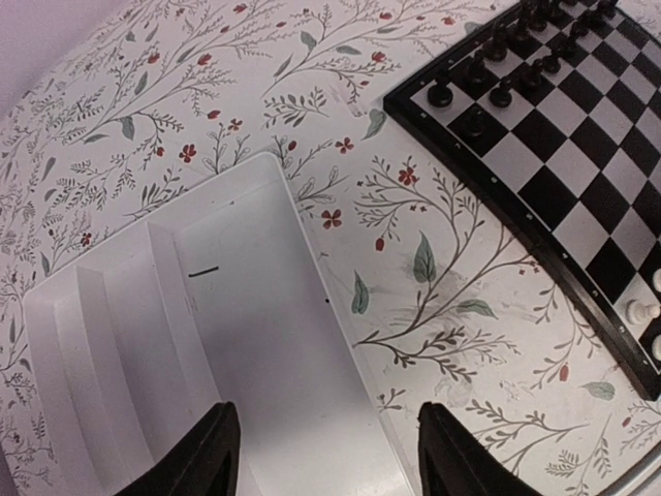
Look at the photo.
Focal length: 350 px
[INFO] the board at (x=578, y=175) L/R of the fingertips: Right
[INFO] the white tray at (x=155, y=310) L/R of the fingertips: Left
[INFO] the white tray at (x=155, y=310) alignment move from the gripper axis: 12.9 centimetres to the left; 6.1 centimetres down
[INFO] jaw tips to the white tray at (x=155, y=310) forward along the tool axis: 13.1 centimetres
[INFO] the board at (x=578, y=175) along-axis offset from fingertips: 12.8 centimetres
